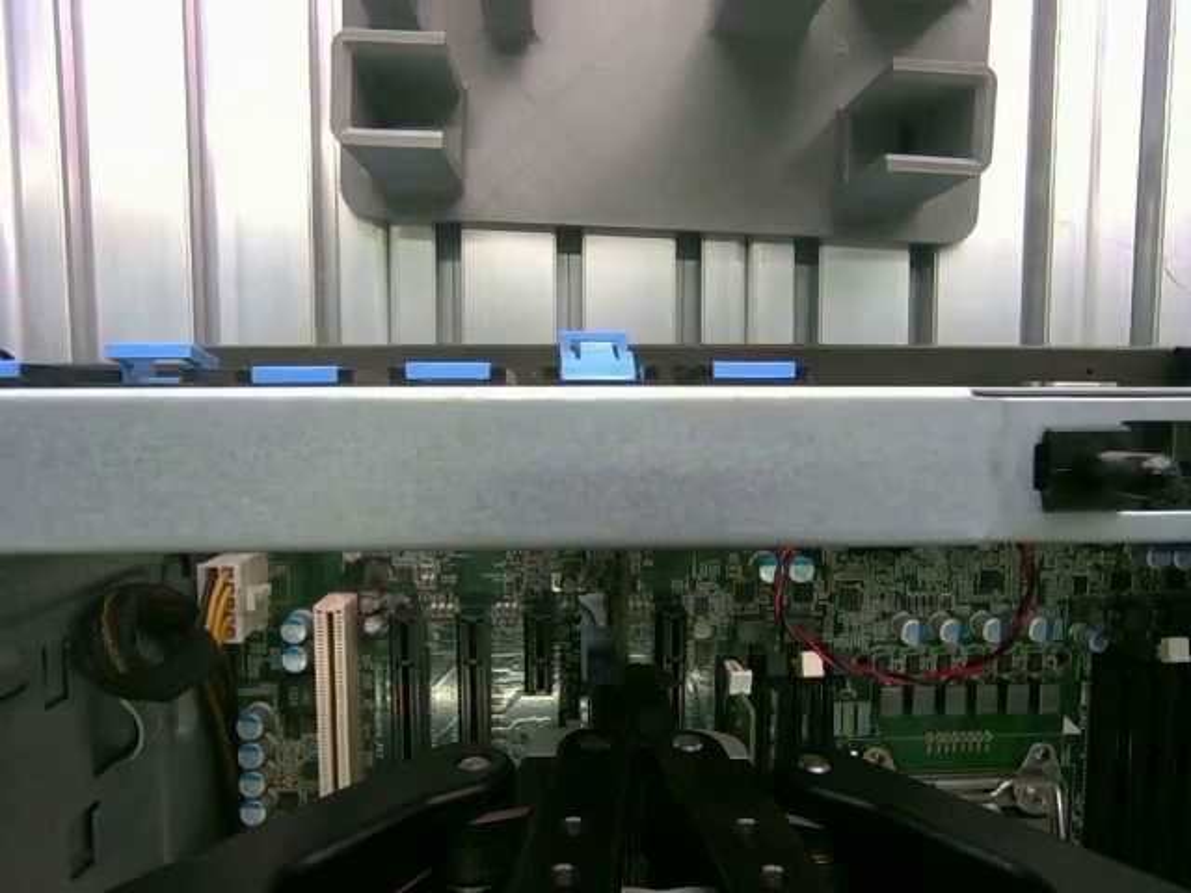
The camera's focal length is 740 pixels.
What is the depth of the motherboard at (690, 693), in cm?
23.8
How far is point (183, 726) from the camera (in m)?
0.211
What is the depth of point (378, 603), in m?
0.218
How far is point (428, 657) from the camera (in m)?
0.228
